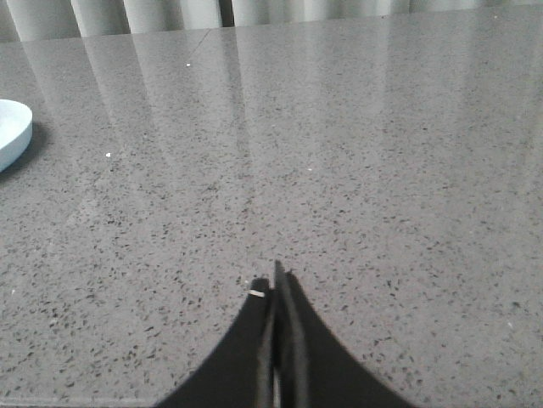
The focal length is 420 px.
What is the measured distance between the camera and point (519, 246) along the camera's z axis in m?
0.204

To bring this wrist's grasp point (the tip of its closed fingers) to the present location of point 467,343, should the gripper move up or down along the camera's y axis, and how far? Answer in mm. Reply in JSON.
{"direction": "down", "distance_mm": 25}

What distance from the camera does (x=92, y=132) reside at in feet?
1.198

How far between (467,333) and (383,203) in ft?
0.302

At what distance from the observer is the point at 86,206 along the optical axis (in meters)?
0.264

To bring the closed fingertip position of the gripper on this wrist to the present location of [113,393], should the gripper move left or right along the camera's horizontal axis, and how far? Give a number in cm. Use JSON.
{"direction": "left", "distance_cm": 6.1}

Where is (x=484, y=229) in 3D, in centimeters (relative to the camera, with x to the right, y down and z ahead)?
(11.1, 1.8, 21.7)

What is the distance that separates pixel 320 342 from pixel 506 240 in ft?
0.552

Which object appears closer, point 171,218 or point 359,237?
point 359,237

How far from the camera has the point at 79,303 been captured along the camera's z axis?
196 millimetres

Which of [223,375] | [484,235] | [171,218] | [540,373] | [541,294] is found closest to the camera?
[223,375]

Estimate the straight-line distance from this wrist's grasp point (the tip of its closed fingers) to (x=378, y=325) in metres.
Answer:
0.073

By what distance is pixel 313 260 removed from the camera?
0.207m

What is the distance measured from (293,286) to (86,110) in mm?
374

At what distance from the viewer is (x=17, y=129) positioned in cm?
35.1

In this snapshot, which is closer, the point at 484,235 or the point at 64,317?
the point at 64,317

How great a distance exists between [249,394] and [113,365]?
0.124 metres

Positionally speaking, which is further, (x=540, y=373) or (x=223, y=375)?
(x=540, y=373)

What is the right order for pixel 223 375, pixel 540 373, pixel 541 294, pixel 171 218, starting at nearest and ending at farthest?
1. pixel 223 375
2. pixel 540 373
3. pixel 541 294
4. pixel 171 218

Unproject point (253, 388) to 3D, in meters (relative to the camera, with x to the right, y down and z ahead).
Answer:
(-0.002, 0.030, 0.066)

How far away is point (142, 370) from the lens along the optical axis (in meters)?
0.164

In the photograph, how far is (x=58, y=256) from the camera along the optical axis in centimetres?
22.6

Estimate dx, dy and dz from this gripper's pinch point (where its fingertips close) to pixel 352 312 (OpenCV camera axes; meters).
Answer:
(0.033, 0.018, 0.062)

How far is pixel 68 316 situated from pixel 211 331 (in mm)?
68

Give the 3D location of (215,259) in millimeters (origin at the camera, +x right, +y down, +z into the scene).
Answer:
(-27, 33, 213)

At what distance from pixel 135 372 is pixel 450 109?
0.995 feet

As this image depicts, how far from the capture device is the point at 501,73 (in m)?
0.405
